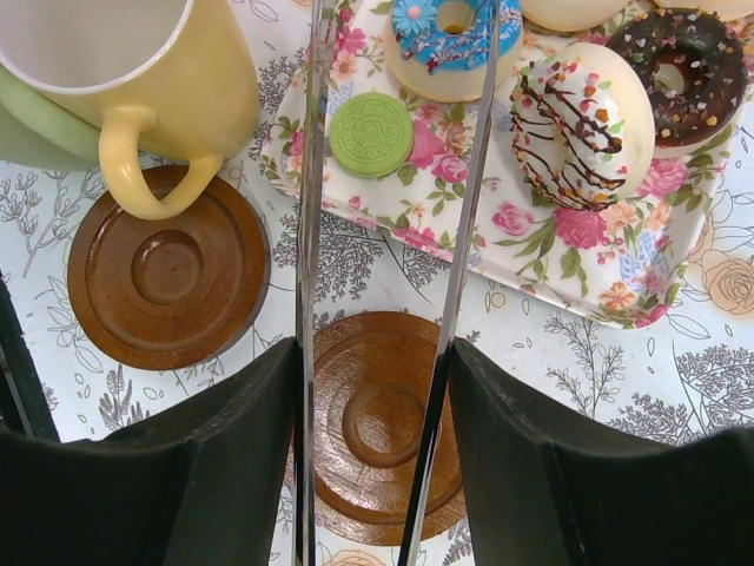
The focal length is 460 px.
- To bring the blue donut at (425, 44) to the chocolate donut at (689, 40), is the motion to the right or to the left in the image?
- right
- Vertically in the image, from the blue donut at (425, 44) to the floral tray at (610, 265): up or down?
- down
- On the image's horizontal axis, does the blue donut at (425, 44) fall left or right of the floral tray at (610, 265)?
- left
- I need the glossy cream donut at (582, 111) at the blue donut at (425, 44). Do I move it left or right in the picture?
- left
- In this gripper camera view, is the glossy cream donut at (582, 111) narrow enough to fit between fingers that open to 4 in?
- yes
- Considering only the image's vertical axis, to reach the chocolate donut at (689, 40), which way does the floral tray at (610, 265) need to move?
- up
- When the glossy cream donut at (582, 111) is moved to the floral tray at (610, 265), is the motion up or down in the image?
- down
